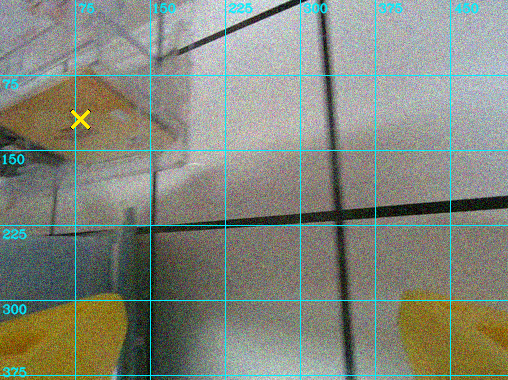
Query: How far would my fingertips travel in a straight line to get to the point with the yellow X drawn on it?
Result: Roughly 0.129 metres
